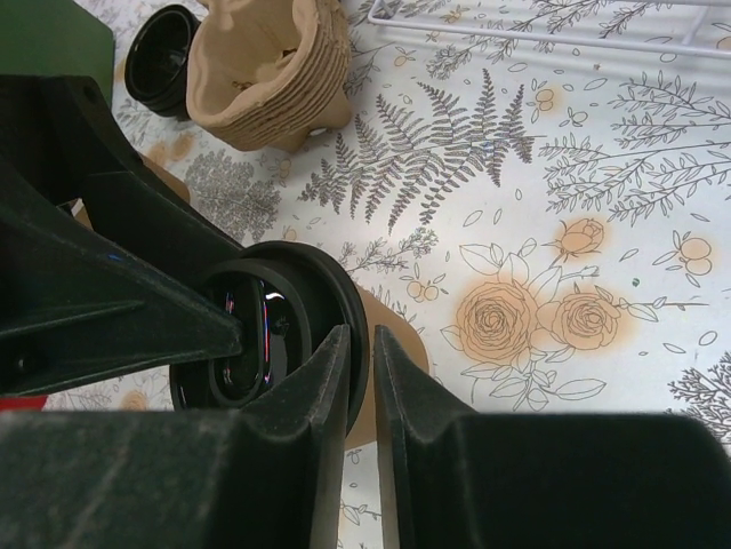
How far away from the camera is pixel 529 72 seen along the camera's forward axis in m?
0.248

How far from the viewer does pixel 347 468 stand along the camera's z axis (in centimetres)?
24.3

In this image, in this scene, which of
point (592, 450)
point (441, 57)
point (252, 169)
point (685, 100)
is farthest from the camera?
point (252, 169)

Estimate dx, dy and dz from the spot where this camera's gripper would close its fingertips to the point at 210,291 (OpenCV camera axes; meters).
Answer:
(-0.058, -0.015, 0.023)

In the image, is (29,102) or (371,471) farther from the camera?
(371,471)

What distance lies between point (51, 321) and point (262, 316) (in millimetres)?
66

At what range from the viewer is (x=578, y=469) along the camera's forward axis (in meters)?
0.031

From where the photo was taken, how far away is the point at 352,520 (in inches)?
9.20

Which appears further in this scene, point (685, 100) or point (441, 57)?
point (441, 57)

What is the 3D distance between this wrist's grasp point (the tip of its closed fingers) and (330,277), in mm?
24

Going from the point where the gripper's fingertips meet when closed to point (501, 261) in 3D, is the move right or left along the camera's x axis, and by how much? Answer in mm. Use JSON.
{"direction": "right", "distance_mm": 71}

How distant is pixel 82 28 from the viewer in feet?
1.698

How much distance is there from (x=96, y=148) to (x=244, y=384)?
0.380 ft

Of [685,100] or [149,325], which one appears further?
[685,100]

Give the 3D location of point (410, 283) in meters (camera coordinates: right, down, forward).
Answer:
(0.025, 0.002, 0.253)

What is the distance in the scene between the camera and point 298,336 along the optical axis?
155mm

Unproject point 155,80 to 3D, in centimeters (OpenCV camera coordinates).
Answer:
(-18.8, -17.8, 39.9)

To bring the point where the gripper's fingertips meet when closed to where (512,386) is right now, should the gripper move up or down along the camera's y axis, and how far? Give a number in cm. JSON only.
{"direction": "down", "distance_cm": 3.1}

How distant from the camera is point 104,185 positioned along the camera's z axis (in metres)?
0.189

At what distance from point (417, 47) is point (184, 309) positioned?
0.239 m

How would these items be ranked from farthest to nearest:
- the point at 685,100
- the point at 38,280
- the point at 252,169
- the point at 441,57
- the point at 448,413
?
the point at 252,169
the point at 441,57
the point at 685,100
the point at 38,280
the point at 448,413

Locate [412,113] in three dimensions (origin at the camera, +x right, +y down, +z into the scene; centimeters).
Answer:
(3.0, -10.5, 28.3)

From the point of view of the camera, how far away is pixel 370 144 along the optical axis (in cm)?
29.5

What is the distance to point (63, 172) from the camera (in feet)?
0.602

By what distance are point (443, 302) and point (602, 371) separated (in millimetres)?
81

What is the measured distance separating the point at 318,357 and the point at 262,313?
0.055 m

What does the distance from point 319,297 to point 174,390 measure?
0.233ft
